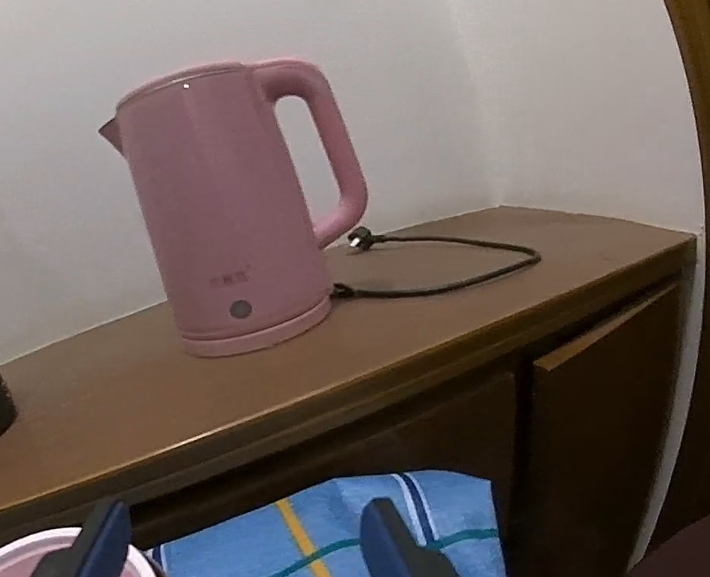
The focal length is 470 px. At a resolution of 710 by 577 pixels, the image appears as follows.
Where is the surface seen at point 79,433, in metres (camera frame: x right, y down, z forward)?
(-0.189, 0.097, 0.273)

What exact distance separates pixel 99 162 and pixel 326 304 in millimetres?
376

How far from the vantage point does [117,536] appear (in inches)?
3.35

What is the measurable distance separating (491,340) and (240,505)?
20.8 centimetres

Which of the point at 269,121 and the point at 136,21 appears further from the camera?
the point at 136,21

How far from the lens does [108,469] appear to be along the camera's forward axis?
22.5 cm

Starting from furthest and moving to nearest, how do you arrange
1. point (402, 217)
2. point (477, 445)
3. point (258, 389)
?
point (402, 217) > point (477, 445) > point (258, 389)

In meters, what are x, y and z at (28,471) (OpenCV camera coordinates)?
(-0.209, 0.113, 0.232)

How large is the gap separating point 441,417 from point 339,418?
8.5cm

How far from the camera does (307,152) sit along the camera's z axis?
660 millimetres

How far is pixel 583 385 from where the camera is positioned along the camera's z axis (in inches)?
14.75

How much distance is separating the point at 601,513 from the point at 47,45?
2.995 ft

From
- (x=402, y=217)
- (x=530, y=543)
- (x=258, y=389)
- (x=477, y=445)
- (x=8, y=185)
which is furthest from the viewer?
(x=402, y=217)

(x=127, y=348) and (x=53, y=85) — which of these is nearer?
(x=127, y=348)

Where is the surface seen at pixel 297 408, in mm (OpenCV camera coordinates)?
(-33, 71, 268)

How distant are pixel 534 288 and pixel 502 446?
0.441 ft

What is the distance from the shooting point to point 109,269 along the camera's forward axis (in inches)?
22.11

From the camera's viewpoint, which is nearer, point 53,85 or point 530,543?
point 530,543

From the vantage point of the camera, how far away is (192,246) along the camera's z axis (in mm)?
347

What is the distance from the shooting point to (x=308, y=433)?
274 mm

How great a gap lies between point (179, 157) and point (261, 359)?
0.168m

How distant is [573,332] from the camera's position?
0.380 meters

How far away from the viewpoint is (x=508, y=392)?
1.163ft
